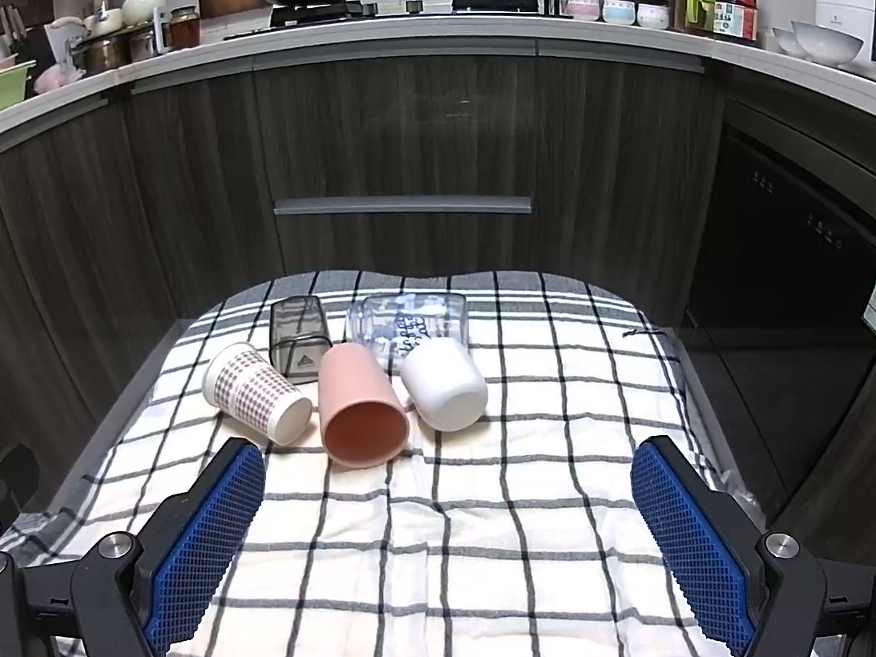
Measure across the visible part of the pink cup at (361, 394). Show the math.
Actual size ≈ 11.5 cm
Edges: (356, 343), (369, 467)
Size in the image = √((369 − 356)² + (467 − 343)²) = 125 px
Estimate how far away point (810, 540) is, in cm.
54.2
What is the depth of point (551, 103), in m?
0.927
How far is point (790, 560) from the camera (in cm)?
6.2
